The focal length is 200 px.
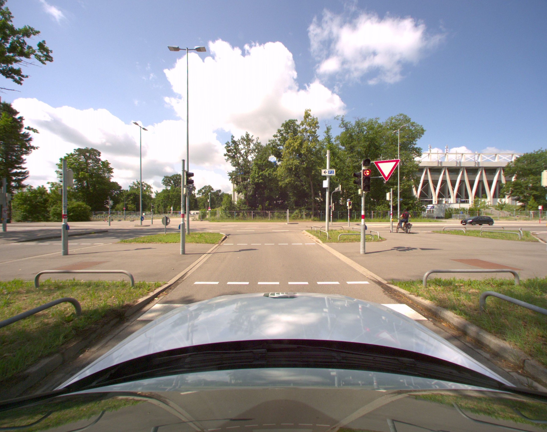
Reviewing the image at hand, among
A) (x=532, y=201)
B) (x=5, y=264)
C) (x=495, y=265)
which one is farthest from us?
(x=532, y=201)

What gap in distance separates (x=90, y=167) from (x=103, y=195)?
1019 cm

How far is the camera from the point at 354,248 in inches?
345

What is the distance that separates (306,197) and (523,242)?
34733 mm

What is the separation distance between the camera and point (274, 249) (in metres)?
8.91

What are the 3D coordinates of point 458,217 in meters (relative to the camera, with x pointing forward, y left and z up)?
(48.03, -42.61, -0.62)

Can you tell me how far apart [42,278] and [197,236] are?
752 centimetres

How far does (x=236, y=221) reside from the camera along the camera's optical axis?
39.7m

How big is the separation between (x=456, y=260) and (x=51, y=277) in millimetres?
10950

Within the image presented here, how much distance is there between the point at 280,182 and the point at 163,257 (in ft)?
119

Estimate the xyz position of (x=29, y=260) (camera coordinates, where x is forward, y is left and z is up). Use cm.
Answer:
(673, 816, -150)

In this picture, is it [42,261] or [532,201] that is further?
[532,201]

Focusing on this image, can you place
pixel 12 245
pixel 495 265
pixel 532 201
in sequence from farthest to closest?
pixel 532 201
pixel 12 245
pixel 495 265

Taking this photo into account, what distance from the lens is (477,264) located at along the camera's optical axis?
19.4 feet

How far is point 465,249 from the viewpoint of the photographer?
27.1 ft

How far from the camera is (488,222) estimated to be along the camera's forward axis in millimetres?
30829

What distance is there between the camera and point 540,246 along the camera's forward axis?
8847 mm

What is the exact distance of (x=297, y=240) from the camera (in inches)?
452

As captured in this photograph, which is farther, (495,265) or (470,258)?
(470,258)

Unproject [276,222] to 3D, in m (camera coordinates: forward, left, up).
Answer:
(36.65, 0.06, -1.40)

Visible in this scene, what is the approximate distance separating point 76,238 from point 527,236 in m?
27.3

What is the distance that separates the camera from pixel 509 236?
12293 mm

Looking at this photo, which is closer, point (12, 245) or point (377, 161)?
point (377, 161)
